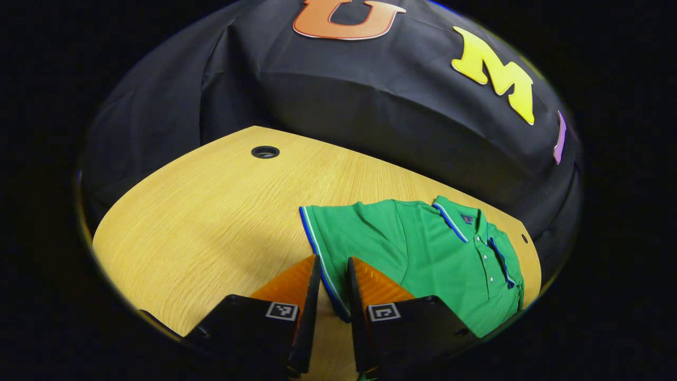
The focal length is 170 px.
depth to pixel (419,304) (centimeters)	6.2
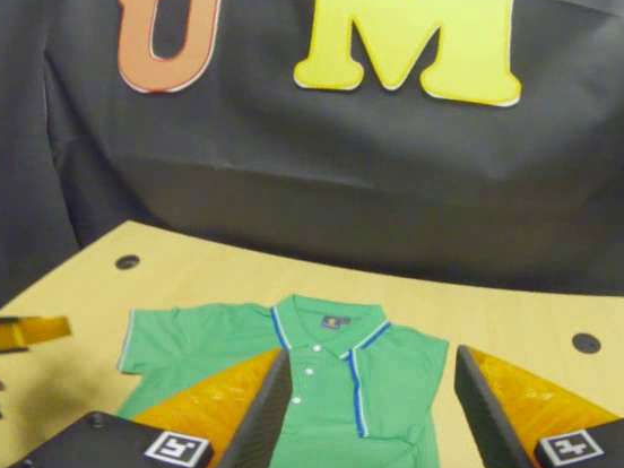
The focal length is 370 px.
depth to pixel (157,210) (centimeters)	76.5
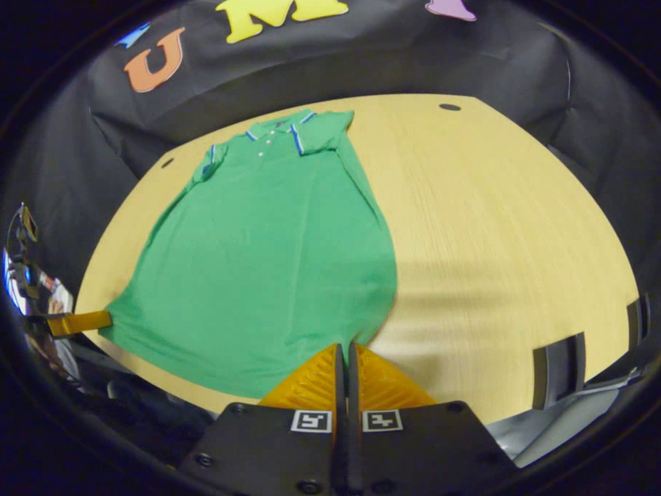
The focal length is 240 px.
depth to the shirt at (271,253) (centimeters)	24.7
